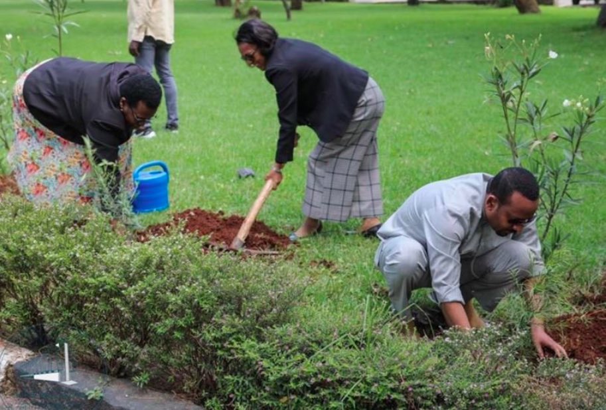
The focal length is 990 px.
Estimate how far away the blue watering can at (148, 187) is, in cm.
705.5
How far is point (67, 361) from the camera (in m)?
4.141
